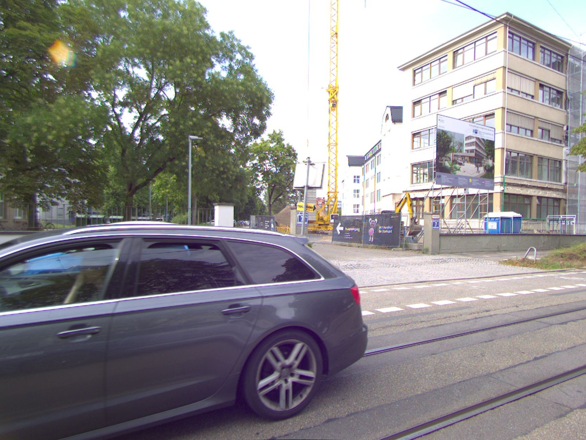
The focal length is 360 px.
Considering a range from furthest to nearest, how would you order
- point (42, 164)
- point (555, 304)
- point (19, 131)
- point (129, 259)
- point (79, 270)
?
point (42, 164) > point (19, 131) > point (555, 304) > point (79, 270) > point (129, 259)

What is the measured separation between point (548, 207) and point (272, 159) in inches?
1294

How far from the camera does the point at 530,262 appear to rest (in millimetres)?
14542

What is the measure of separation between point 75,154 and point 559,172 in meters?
47.2

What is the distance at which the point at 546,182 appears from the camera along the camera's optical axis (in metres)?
39.3

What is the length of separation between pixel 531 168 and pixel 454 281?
36230 mm

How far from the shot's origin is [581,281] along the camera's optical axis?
9.73m

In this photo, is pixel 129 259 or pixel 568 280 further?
pixel 568 280

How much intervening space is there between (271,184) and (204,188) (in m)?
22.2

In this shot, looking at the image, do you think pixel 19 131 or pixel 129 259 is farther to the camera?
pixel 19 131

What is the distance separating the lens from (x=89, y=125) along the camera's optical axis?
16.8 m

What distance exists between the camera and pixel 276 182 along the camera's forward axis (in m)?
44.4

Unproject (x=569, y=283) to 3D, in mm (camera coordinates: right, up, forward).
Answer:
(7213, -1603, 9236)

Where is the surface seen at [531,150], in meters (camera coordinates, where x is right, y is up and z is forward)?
(25.34, 7.08, 37.79)

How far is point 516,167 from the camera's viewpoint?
36.8 metres

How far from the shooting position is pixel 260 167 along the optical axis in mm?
43890

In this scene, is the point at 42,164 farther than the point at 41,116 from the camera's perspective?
Yes

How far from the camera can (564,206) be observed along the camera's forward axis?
41.0 metres

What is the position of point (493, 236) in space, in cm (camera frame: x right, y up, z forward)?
(1132, -91, 2008)

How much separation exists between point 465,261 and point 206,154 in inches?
495

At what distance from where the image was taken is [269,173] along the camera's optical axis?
139ft

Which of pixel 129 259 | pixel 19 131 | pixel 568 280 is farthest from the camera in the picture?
pixel 19 131

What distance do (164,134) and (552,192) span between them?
42137 mm
